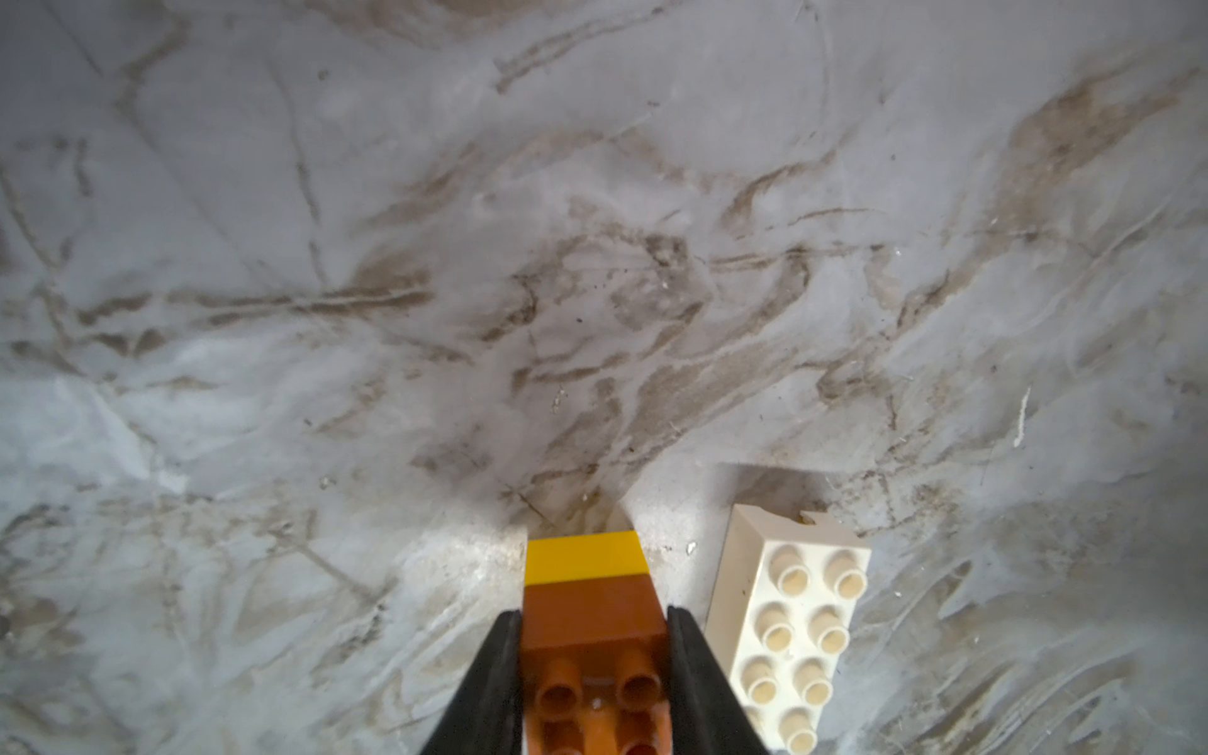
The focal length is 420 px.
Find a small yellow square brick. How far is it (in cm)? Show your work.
Position in the image: (582, 557)
Endpoints: (526, 564), (642, 551)
Apparent size = √((642 − 526)² + (564 − 551)²) = 117 px
Physical size ≈ 3.1 cm
Distance = focal length × physical size ÷ apparent size = 420 × 3.1 ÷ 117 = 11.1 cm
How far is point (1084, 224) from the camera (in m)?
0.122
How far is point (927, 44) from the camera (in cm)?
10.6
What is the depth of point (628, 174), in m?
0.105
